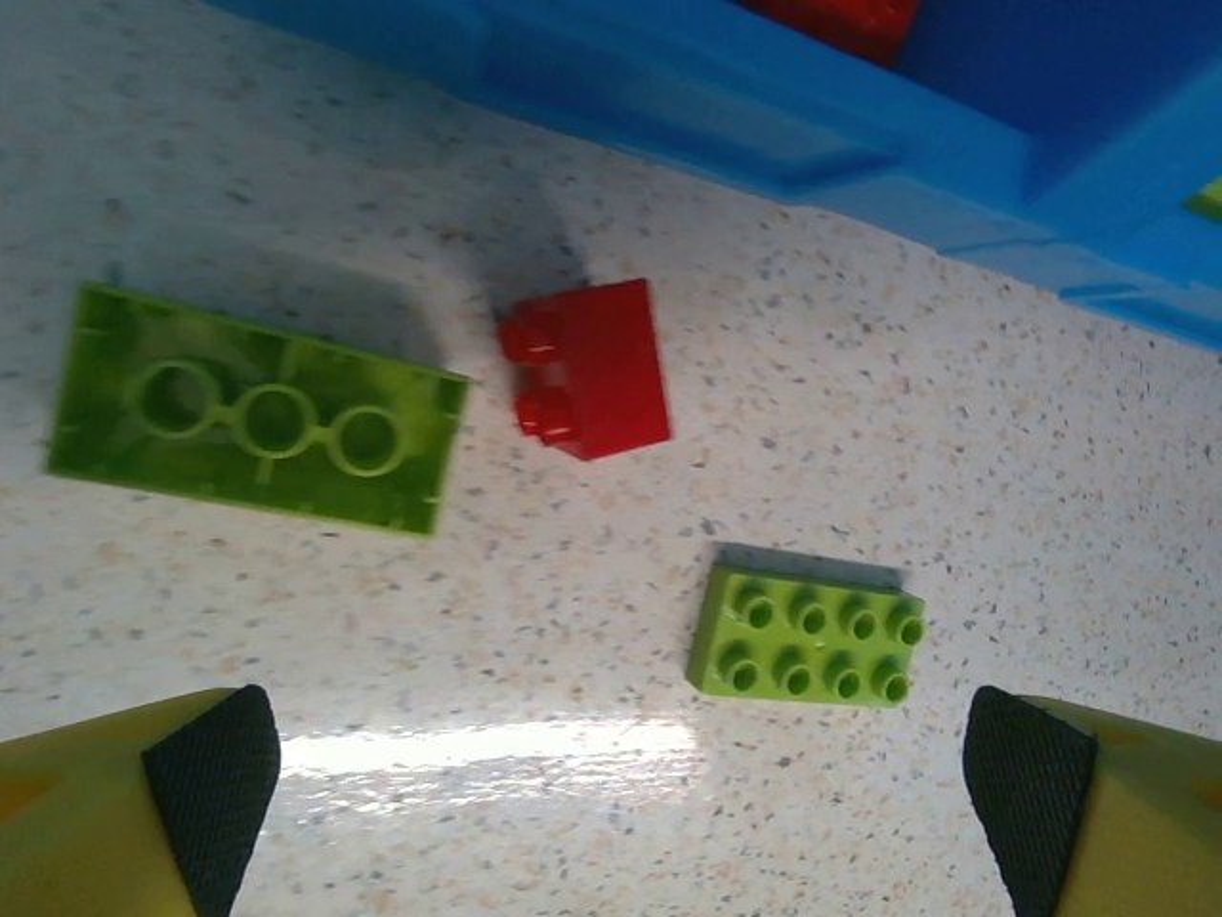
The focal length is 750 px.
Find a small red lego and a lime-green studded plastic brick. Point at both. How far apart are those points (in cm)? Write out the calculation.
Small red lego: pixel (583, 344), depth ≈ 13.7 cm
Lime-green studded plastic brick: pixel (188, 402), depth ≈ 12.7 cm
Difference in the image plane ≈ 6.9 cm
Depth difference = 13.7 − 12.7 = 1.0 cm
Straight-line distance = √(difference in the image plane² + depth difference²) = √(6.9² + 1.0²) = 7.0 cm
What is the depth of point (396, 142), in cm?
14.9
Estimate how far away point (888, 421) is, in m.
0.201
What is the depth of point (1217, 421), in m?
0.249
